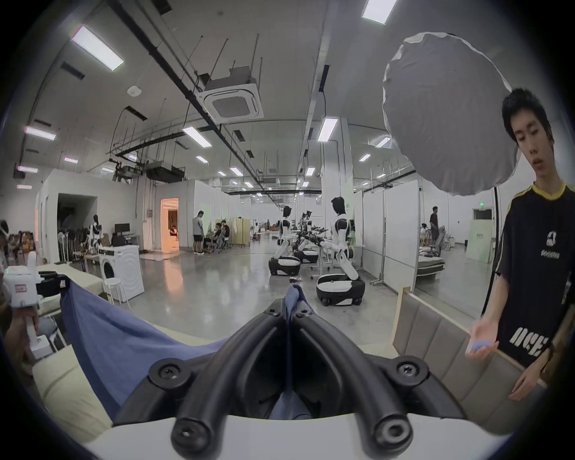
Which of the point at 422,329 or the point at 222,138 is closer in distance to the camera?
the point at 422,329

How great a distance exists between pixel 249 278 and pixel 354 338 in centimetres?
265.1

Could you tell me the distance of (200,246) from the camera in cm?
618.3

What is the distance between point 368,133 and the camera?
6.090 m

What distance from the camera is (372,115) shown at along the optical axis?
4860mm

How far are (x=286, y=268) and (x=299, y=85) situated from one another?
5.046 m

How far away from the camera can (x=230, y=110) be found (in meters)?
2.510

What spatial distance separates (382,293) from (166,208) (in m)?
8.643

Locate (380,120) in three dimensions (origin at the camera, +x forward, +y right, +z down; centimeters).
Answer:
(507.5, 362.1, -425.0)

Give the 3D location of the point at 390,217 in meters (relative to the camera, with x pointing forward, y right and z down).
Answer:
(2.636, 1.810, -0.226)

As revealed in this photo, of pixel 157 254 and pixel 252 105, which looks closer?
pixel 252 105

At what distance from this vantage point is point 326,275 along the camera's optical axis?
8.501 feet

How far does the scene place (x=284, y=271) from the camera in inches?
145.59

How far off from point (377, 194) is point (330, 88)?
3.553 meters

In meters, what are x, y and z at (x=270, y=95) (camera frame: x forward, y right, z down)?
(4.258, -0.527, -4.234)

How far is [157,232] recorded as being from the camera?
6.431m

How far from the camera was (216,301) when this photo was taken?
95.62 inches

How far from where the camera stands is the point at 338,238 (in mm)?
2222

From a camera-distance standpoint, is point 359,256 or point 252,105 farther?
point 359,256

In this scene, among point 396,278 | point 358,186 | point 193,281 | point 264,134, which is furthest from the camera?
point 358,186

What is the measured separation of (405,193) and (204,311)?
3.408 meters

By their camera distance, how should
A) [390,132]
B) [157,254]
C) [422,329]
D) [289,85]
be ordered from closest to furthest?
[422,329]
[390,132]
[289,85]
[157,254]

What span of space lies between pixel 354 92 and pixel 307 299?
5.655 m
